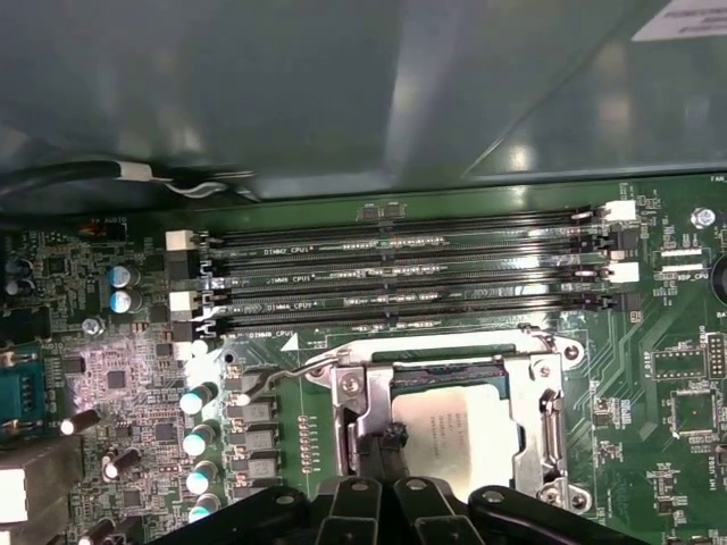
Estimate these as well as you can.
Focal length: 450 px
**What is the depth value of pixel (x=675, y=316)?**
16.8 cm.

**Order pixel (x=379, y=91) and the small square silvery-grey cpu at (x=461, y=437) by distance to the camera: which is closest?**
Pixel (x=379, y=91).

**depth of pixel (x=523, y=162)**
14.0 cm.

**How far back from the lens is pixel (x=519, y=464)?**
16.1 cm.

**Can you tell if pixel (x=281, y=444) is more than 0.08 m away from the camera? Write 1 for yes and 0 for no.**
1

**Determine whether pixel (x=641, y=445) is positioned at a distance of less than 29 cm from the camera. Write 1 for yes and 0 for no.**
1

